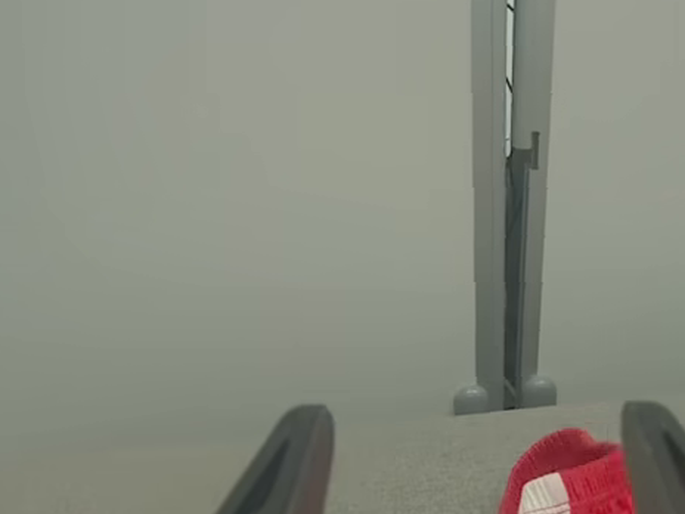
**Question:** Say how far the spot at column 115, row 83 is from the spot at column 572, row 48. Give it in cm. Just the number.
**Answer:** 39.7

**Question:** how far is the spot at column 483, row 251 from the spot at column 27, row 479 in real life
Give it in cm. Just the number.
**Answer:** 44.3

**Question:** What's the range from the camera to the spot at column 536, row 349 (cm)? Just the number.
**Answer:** 76.9

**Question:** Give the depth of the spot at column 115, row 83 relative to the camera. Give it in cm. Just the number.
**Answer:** 68.4

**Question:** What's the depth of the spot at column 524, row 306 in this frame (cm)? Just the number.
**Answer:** 75.3

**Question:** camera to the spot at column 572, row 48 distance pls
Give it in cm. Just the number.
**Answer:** 66.9

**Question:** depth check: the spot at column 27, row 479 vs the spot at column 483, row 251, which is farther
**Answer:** spot at column 483, row 251

